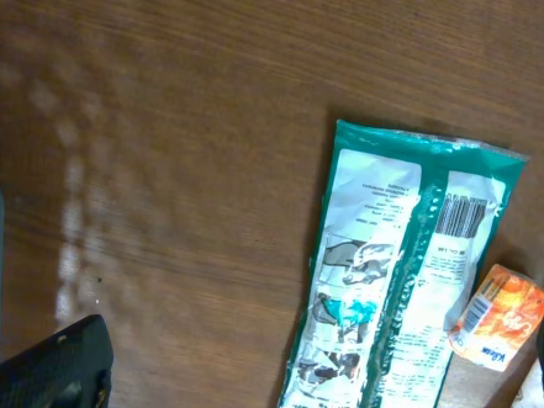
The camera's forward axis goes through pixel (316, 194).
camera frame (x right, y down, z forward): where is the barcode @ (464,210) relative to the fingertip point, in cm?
(10.8, -2.3, 19.5)
